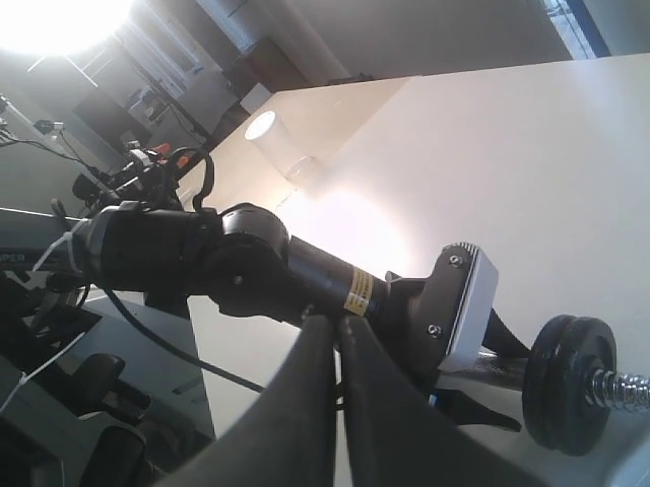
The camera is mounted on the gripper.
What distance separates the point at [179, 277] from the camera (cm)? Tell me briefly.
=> The distance between the lens and the point at [179, 277] is 35.9 centimetres.
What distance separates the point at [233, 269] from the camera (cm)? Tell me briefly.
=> The distance between the lens and the point at [233, 269] is 34.7 centimetres.
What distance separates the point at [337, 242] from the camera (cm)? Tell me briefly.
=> The distance between the lens and the point at [337, 242] is 80.2 centimetres.
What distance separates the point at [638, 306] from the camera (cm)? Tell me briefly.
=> The distance between the lens and the point at [638, 306] is 40.0 centimetres.
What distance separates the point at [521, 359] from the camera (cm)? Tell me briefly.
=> The distance between the lens and the point at [521, 359] is 36.5 centimetres.
